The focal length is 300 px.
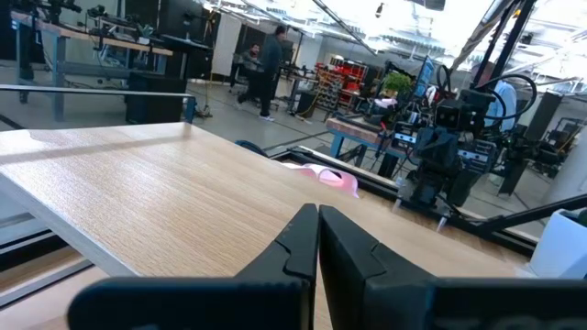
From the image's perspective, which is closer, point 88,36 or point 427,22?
point 88,36

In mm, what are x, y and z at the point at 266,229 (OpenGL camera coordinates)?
(-19, -40, -194)

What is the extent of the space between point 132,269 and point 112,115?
385.0cm

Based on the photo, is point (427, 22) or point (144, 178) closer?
point (144, 178)

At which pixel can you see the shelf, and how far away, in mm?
(138,198), 191 mm

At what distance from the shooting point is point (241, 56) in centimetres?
492.0

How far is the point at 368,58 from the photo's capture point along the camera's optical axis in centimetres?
462.3

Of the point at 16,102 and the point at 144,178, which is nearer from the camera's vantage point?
the point at 144,178

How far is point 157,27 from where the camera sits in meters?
3.594

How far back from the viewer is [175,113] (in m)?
3.608

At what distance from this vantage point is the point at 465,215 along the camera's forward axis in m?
0.720

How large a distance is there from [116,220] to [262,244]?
0.277ft

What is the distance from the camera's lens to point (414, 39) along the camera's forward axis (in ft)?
14.184

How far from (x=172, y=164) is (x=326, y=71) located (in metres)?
4.871

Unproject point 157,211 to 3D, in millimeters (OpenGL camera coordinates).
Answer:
(-86, -27, -184)

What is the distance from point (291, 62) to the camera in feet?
16.441

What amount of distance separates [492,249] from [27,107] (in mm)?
3956

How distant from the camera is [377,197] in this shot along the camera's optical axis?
754 mm
